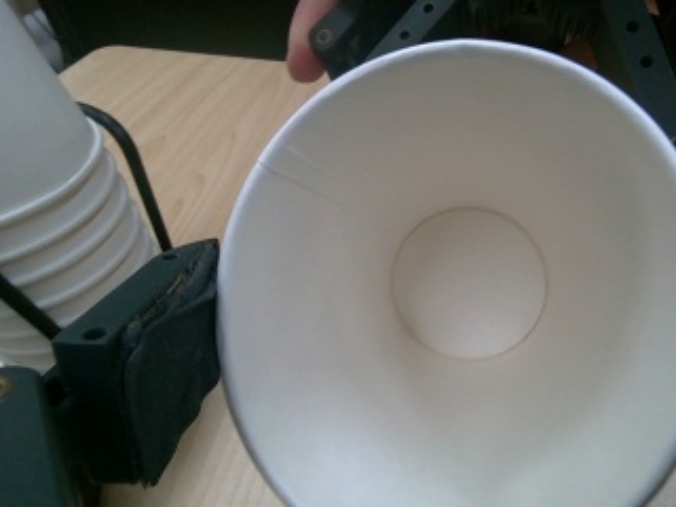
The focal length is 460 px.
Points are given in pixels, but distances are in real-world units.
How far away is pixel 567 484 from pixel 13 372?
8.7 centimetres

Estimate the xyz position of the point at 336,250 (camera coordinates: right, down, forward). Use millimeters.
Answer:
(0, -1, 105)

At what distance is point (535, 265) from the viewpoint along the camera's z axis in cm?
11.2

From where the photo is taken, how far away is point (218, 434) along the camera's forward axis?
242 millimetres

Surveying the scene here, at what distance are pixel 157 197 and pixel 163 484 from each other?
225 millimetres

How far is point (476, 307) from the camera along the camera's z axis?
0.392 ft

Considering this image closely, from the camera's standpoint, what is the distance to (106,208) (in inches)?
8.09

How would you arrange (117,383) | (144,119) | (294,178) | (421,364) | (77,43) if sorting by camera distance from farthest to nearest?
(77,43) → (144,119) → (421,364) → (294,178) → (117,383)

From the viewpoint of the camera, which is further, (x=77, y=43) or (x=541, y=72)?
(x=77, y=43)

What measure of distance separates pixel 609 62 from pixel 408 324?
0.090 m

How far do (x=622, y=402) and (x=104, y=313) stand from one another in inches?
3.33

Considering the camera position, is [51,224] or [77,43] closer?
[51,224]

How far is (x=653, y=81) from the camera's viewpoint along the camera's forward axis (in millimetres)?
108

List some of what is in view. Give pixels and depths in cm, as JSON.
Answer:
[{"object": "cup", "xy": [472, 286], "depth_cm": 12.0}]

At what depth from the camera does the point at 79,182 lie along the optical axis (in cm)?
18.7

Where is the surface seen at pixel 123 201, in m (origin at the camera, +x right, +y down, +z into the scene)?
(-0.097, -0.024, 0.219)

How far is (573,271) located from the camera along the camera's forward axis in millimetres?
96

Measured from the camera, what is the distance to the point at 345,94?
3.13 inches
